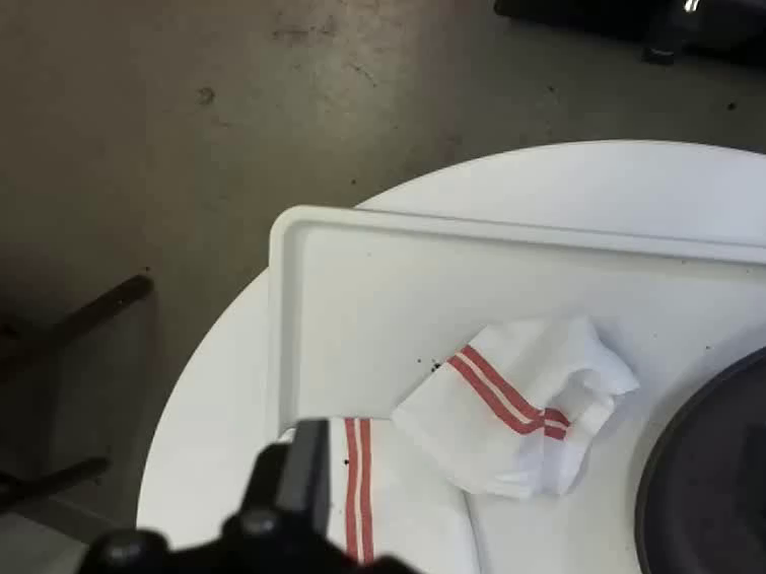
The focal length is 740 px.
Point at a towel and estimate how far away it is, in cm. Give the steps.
Pixel: (504, 416)
Edge pixels: (449, 480), (598, 337)
Apparent size = sqrt((598 - 449)**2 + (480 - 337)**2) = 207 px
Physical size ~ 16.9 cm
Distance from the camera = focal length * physical size / apparent size = 740 * 16.9 / 207 = 60.4 cm
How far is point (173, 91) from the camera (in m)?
1.499
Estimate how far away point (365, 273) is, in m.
0.643
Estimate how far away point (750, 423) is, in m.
0.594
